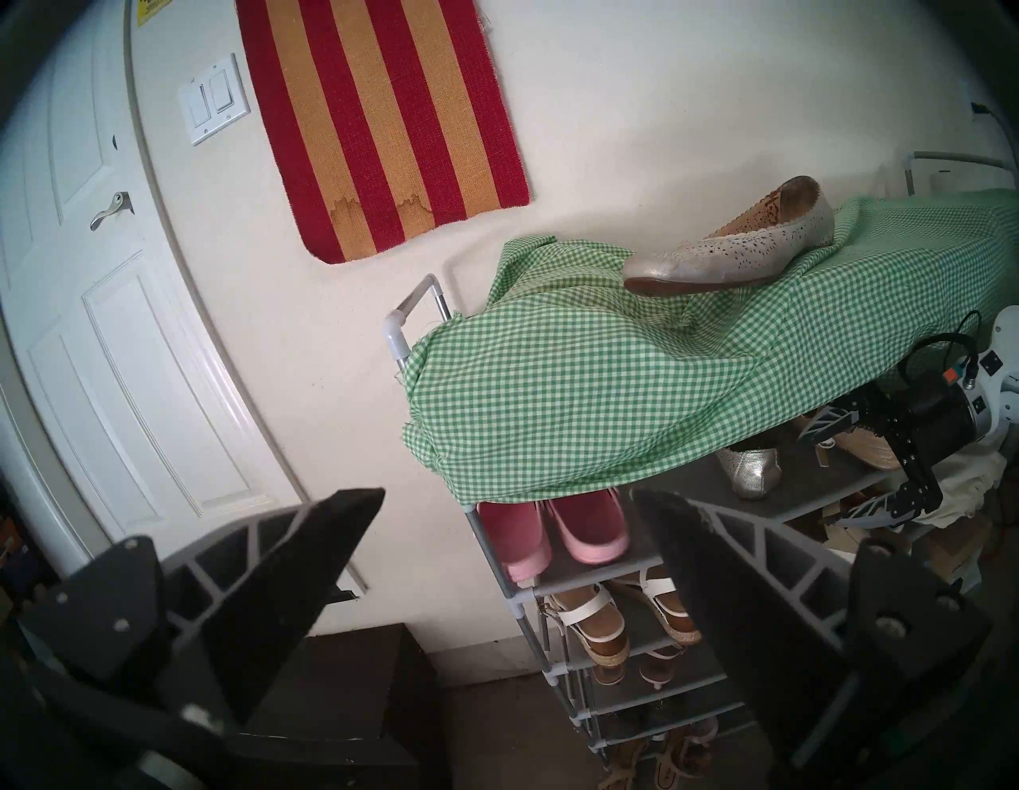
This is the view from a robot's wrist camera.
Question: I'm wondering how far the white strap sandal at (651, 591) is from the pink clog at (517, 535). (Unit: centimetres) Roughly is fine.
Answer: roughly 20cm

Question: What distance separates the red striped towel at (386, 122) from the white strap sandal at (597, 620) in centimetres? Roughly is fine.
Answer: roughly 74cm

